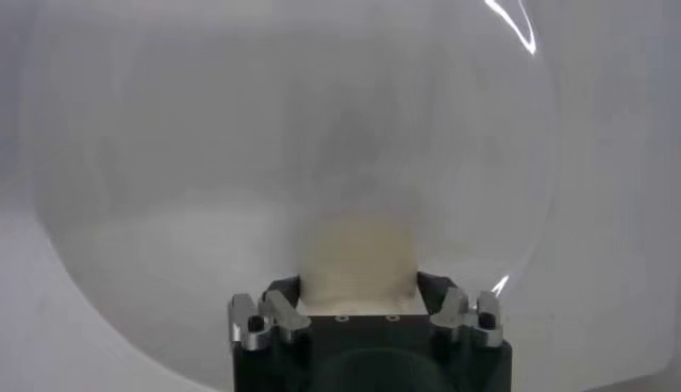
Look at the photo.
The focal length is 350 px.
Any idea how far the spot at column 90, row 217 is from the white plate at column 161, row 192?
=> ~3.8 cm
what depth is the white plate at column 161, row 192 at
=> ~20.2 cm
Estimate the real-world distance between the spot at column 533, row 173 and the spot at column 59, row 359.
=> ~33.1 cm
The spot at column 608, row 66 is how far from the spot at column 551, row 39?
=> ~5.6 cm
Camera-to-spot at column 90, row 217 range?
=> ~19.0 cm
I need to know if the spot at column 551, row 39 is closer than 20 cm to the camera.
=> no
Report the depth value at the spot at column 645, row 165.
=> ~28.9 cm
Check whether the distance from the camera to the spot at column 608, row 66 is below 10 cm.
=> no
